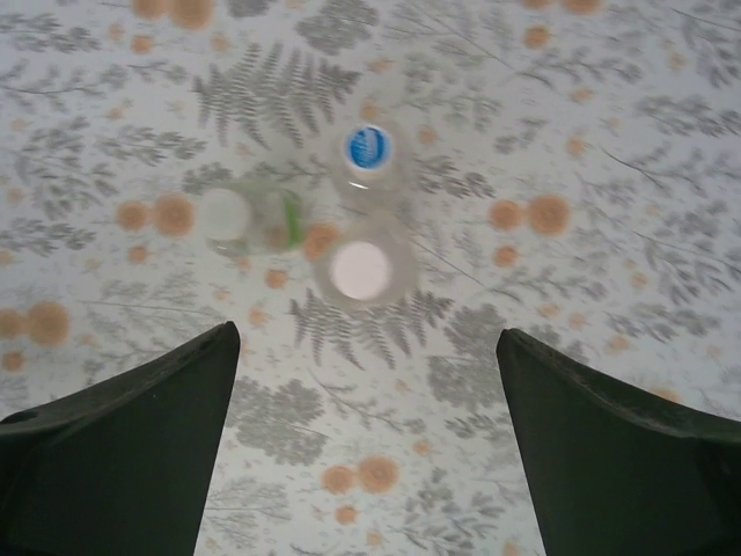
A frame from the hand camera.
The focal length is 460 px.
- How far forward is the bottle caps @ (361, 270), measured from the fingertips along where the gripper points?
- 6.5 cm
